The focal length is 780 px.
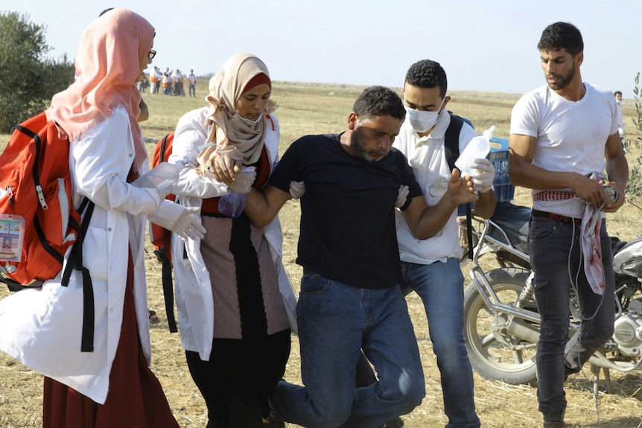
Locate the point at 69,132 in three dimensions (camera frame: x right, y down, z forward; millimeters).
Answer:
(-1019, -329, 3176)

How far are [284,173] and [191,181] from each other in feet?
1.65

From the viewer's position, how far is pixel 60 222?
126 inches

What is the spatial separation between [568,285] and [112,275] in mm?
2469

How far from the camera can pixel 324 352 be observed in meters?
3.82

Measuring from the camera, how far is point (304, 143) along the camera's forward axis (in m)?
3.89

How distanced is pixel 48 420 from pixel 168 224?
1042mm

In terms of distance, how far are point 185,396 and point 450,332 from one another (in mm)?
1801

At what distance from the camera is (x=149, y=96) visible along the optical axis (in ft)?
152

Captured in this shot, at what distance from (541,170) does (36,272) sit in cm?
262

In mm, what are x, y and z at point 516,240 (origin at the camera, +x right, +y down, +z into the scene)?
(1283, 176, 5141)

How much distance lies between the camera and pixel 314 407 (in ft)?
12.7

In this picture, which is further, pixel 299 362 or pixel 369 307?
pixel 299 362

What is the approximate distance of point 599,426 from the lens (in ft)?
15.2

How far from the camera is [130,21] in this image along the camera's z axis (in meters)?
3.28

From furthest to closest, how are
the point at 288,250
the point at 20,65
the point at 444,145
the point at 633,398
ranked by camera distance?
1. the point at 20,65
2. the point at 288,250
3. the point at 633,398
4. the point at 444,145

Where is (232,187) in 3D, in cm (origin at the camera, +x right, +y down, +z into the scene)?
(-40, -12, 355)

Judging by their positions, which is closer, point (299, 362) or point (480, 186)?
point (480, 186)

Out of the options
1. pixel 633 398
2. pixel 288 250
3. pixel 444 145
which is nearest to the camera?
pixel 444 145

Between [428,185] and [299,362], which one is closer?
[428,185]

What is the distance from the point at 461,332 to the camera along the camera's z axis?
12.7ft

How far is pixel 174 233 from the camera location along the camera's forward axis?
12.1 ft

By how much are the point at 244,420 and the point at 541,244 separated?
1889 millimetres
